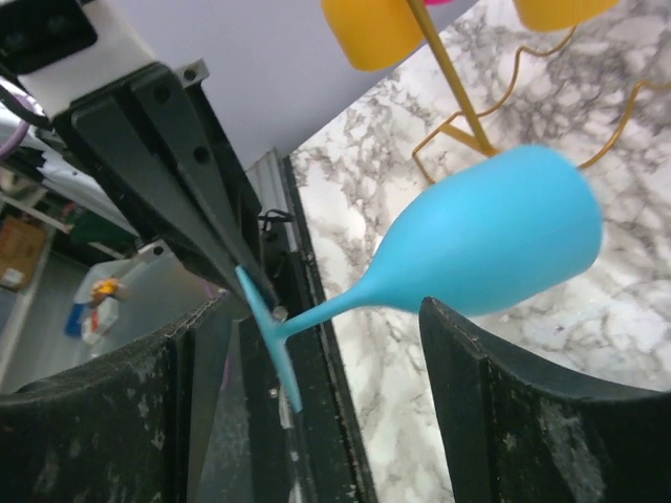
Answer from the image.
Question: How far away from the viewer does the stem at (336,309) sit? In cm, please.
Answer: Roughly 19.9cm.

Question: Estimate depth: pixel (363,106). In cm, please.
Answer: Roughly 69.1cm.

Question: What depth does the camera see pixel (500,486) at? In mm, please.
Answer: Roughly 76mm.

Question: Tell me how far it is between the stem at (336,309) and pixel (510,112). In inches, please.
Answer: Roughly 16.1in.

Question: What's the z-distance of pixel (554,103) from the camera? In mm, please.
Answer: Roughly 460mm.

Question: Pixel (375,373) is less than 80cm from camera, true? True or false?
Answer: True.

